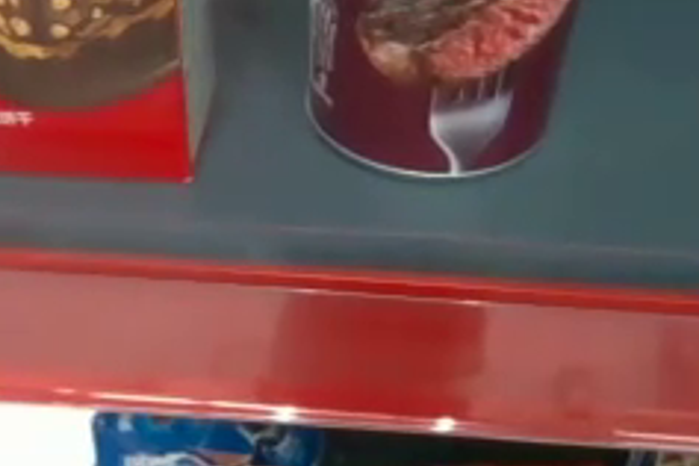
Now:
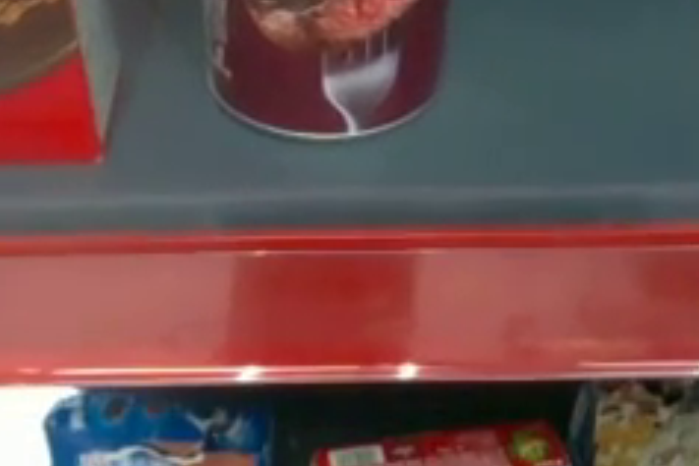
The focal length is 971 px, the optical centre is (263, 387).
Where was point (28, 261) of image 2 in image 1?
[107, 281]
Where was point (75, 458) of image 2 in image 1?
[119, 459]
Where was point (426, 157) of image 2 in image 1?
[529, 206]
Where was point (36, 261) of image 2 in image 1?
[117, 281]
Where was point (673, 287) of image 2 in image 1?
out of view
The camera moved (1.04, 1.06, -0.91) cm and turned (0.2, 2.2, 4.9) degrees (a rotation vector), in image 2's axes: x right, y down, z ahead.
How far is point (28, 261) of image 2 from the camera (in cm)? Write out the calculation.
Match in image 1: (107, 281)
Lens distortion: small
Corrected for the turn = (107, 281) rotated by (-0.2, -2.2, -4.9) degrees = (60, 299)
Disparity in y = 299 - 261 = 38 px
Pixels from centre = 299 - 387 = -88 px
Depth = (focal length * move down - pixels from centre * move ahead) / disparity = (971 * 1.06 - (-88) * (-0.91)) / 38 = (1029.26 - 80.08) / 38 = 949.18 / 38 = 25.0 cm
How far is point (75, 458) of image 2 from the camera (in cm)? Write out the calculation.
Match in image 1: (119, 459)
Lens distortion: small
Corrected for the turn = (119, 459) rotated by (-0.2, -2.2, -4.9) degrees = (88, 477)
Disparity in y = 477 - 458 = 19 px
Pixels from centre = 477 - 387 = 90 px
Depth = (focal length * move down - pixels from centre * move ahead) / disparity = (971 * 1.06 - 90 * (-0.91)) / 19 = (1029.26 - (-81.9)) / 19 = 1111.16 / 19 = 58.5 cm
